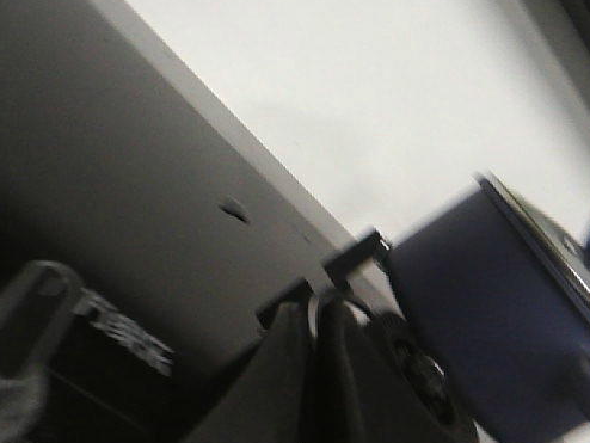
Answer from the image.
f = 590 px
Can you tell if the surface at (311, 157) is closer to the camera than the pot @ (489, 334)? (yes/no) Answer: No.
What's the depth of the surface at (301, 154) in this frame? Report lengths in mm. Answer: Approx. 599 mm.
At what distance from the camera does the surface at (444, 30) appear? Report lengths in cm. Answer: Approx. 54.4 cm.
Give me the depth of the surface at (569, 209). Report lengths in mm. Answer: Approx. 673 mm.
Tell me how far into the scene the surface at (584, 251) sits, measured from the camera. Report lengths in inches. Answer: Approx. 14.2 in.
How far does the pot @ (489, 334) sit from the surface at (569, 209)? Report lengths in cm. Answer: Approx. 42.7 cm.
